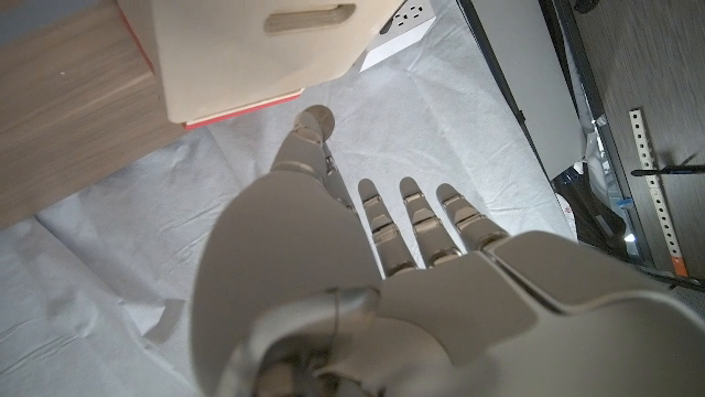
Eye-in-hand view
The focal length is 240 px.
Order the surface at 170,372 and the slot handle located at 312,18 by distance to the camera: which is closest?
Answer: The slot handle located at 312,18 is closest.
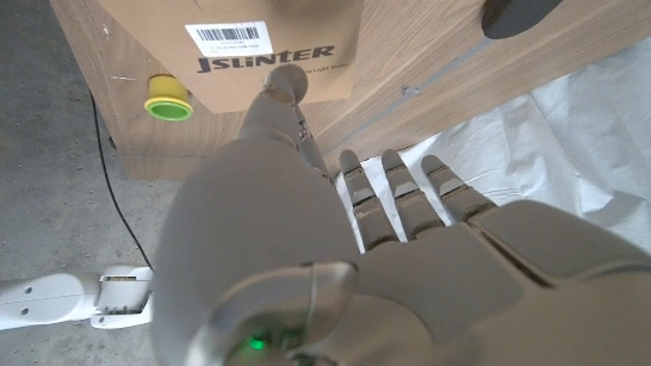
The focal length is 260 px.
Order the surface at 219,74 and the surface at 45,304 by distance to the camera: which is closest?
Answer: The surface at 219,74 is closest.
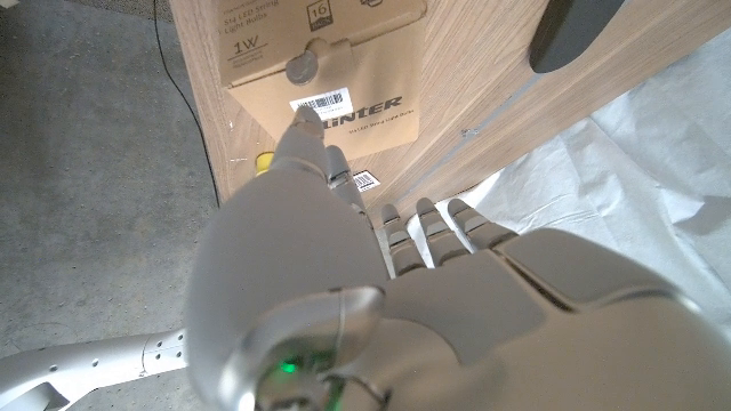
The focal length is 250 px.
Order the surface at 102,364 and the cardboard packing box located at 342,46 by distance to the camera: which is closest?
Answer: The cardboard packing box located at 342,46 is closest.
